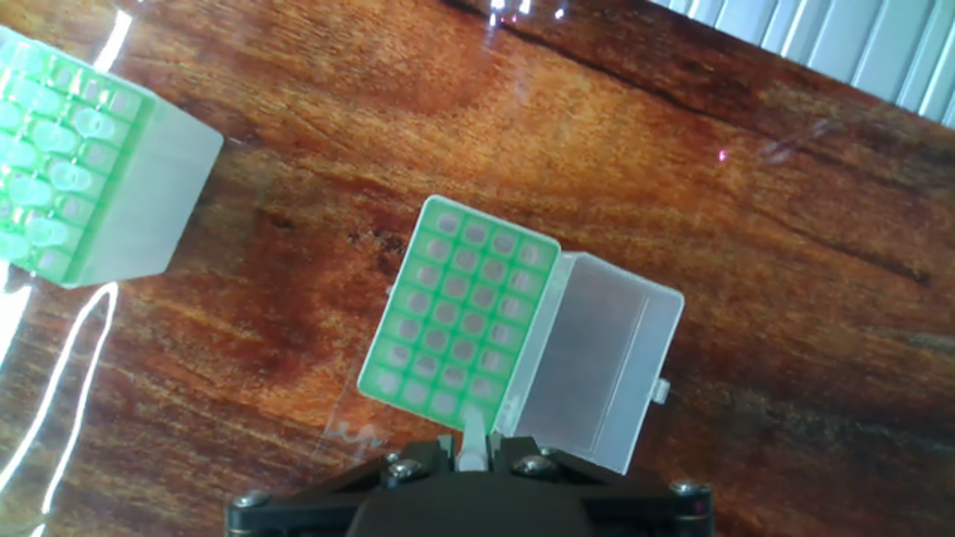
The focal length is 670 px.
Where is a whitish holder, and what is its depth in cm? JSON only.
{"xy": [149, 194], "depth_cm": 44.0}
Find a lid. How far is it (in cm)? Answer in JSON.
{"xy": [599, 366], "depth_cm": 50.5}
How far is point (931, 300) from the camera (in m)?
0.54
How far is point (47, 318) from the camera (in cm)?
52.3
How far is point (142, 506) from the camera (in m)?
0.53
